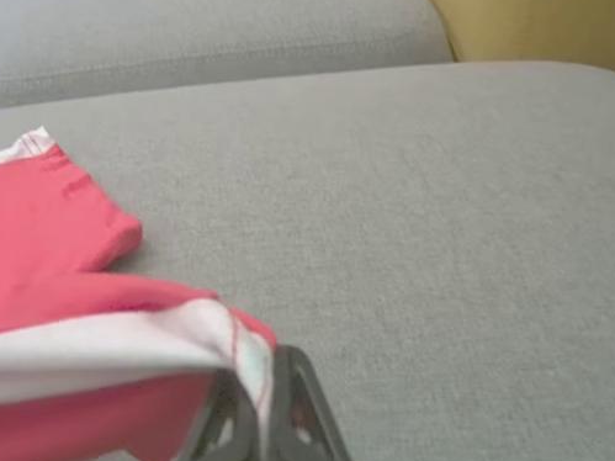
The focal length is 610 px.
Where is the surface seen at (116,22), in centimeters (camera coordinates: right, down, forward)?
(-19.7, -21.2, 64.4)

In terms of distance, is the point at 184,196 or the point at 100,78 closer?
the point at 184,196

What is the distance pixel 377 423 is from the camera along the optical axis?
24.2 centimetres

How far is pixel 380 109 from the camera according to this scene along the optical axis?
0.438 meters

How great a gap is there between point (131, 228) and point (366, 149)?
15.8 centimetres

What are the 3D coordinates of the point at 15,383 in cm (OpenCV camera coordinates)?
(-5.1, 2.6, 9.9)

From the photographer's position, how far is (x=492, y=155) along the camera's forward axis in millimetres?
389

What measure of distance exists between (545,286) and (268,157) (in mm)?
177

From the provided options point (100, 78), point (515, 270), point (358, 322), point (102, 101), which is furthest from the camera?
point (100, 78)

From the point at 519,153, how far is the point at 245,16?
1.187 ft

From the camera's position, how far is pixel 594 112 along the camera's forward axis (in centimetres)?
44.2

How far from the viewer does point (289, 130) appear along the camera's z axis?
414 millimetres

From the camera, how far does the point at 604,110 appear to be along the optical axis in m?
0.447

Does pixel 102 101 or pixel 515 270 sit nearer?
pixel 515 270

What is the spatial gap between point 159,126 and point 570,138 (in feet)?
0.874

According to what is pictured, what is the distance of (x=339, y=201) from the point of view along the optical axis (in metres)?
0.348

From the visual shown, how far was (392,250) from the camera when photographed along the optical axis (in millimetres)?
317

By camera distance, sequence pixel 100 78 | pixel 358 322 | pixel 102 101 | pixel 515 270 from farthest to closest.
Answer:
1. pixel 100 78
2. pixel 102 101
3. pixel 515 270
4. pixel 358 322

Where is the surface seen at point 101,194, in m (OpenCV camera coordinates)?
(-0.116, -0.021, 0.341)

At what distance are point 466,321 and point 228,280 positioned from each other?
0.374ft

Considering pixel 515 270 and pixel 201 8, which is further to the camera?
pixel 201 8

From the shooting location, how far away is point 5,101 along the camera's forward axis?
60.5 centimetres

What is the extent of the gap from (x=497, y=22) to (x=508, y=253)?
0.393m
